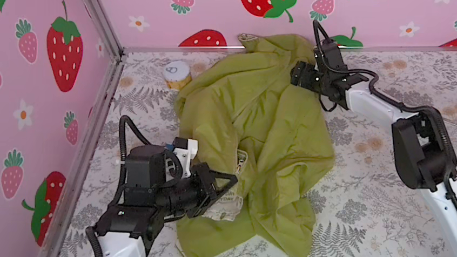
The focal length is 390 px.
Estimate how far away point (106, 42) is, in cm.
121.4
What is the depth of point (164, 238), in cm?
87.6
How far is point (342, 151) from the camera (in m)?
1.009
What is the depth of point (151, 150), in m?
0.668
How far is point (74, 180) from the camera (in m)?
1.009
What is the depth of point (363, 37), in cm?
125.7
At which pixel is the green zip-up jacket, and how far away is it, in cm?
(253, 111), 105.2 cm
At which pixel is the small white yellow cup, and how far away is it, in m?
(176, 74), 1.112 m
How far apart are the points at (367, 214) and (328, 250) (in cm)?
12.4
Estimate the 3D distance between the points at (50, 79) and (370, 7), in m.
0.867
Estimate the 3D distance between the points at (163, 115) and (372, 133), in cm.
57.1
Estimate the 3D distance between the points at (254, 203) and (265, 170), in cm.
9.2
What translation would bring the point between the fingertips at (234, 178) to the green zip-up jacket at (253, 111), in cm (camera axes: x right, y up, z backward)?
1.9, 12.2, -24.9
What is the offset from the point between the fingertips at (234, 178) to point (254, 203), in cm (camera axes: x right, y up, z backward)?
3.5, -7.3, -7.7
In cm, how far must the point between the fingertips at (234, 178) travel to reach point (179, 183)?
12.8
